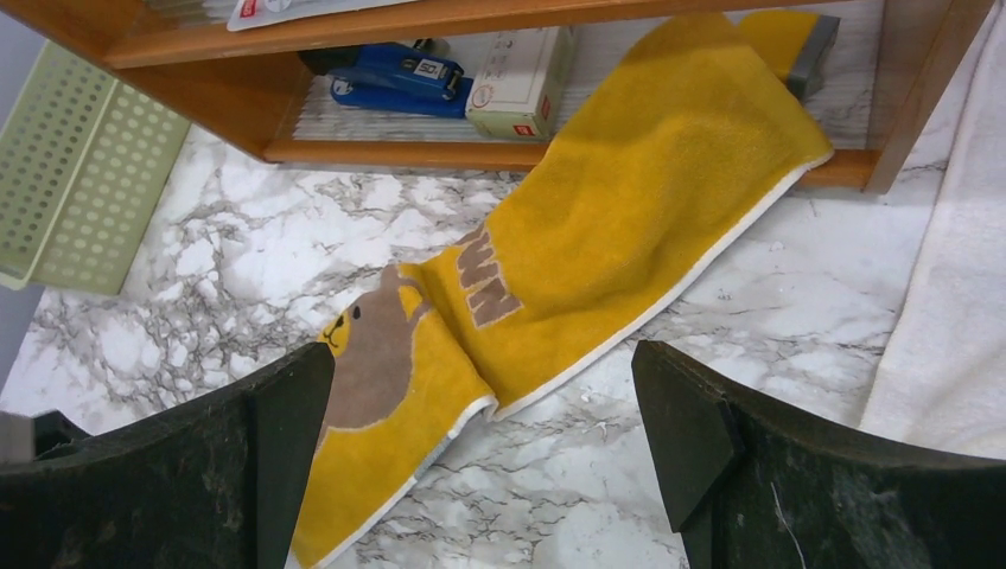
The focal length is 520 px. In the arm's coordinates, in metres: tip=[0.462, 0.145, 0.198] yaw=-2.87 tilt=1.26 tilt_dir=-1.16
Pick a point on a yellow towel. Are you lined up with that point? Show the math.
Yellow towel: pixel (689, 141)
Spot straight below the gripper: (619, 413)
Error right in the image ≈ 0.064 m
Error up in the image ≈ 0.120 m
Image right, in the arm's axes = (cos(yaw), sin(yaw)) = (cos(-2.87), sin(-2.87)) = (-0.963, -0.268)
Image up, in the arm's axes = (-sin(yaw), cos(yaw)) = (0.268, -0.963)
Move = error right · image right + error up · image up = 0.064 · (-0.963, -0.268) + 0.120 · (0.268, -0.963) = (-0.029, -0.133) m
Goal = tip + move = (0.462, 0.145) + (-0.029, -0.133) = (0.433, 0.012) m
Distance to move = √((-0.029)² + (-0.133)²) = 0.136 m
Lined up (within 0.02 m)? 0.136 ≥ 0.02, so no
